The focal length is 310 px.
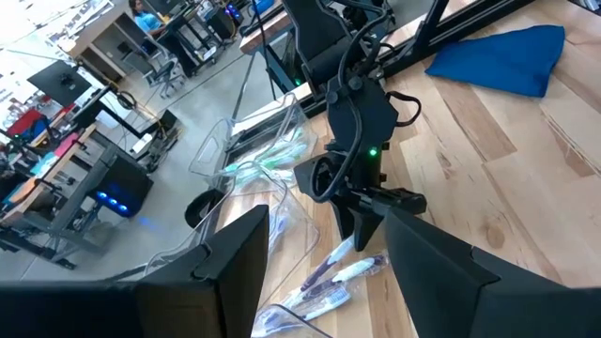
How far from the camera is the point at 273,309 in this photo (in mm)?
428

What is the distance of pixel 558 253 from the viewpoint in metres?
0.286

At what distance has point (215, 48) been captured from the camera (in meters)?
5.357

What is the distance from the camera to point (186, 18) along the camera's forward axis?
4987 mm

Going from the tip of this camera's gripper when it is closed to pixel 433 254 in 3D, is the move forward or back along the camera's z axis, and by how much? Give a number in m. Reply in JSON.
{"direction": "back", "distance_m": 0.036}

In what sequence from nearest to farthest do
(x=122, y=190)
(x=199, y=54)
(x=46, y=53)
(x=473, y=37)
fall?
(x=473, y=37)
(x=122, y=190)
(x=46, y=53)
(x=199, y=54)

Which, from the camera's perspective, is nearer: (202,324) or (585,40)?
(202,324)

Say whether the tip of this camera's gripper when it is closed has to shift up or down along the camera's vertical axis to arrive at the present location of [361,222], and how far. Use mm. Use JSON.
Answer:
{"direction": "down", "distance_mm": 44}

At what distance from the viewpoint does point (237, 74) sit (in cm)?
436.6

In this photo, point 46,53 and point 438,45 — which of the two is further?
point 46,53

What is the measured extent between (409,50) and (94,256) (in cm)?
366.6

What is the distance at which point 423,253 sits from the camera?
0.259 feet

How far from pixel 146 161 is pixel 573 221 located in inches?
163.52

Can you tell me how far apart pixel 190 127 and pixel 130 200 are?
50.58 inches

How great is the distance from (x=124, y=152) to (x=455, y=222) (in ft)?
12.697

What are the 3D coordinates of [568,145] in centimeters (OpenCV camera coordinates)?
(30.3, -2.9, 34.3)

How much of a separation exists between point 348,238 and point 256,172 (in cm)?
29.7

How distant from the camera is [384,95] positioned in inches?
11.09

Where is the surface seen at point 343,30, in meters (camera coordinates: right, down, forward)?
(0.046, -0.159, 0.342)

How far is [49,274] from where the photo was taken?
10.616 ft

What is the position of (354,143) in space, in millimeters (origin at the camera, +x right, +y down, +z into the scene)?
(48, -26, 283)

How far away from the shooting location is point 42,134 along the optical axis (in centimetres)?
352.5

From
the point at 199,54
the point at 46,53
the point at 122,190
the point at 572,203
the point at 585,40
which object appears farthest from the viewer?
the point at 199,54

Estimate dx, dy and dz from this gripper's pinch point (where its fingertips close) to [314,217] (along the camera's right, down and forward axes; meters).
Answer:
(0.009, 0.057, 0.396)

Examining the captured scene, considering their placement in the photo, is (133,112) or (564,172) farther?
(133,112)

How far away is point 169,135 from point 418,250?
4532mm

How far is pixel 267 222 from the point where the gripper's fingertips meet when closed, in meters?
0.024
